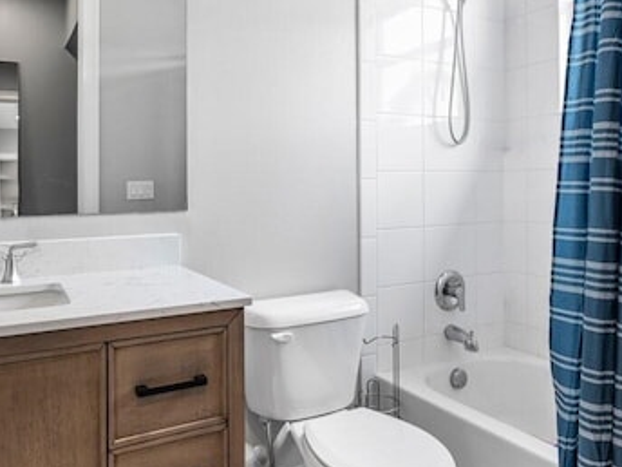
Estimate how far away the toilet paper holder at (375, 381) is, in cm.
205.5
